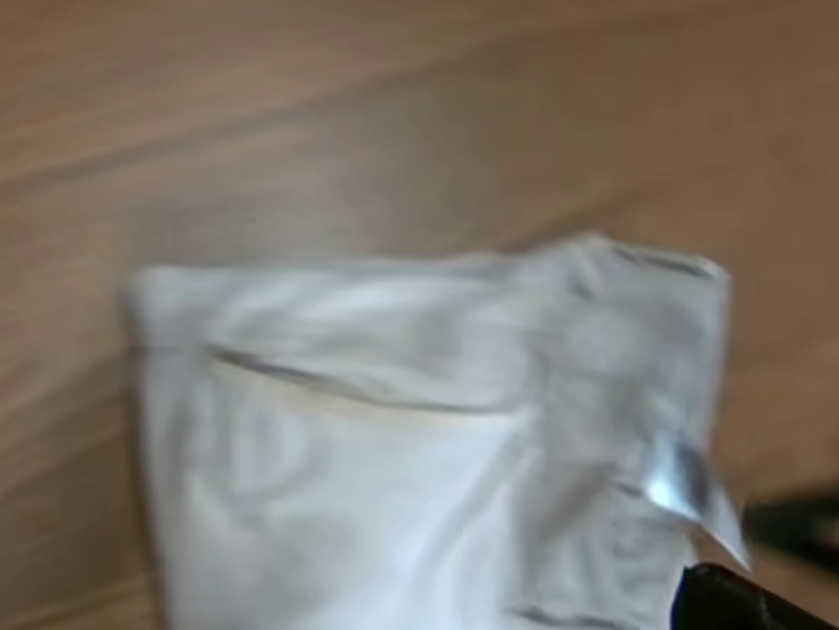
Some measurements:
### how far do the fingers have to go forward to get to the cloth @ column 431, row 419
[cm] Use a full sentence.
Ignoring sideways offset, the cloth @ column 431, row 419 is ahead of the fingertips along the tool axis by 21.5 cm.

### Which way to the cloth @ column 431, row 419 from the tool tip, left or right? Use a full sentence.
With the gripper as reference, the cloth @ column 431, row 419 sits to the right.

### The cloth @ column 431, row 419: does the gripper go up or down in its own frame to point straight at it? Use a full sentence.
For pointing at the cloth @ column 431, row 419, the required vertical shift in the gripper's frame is down.

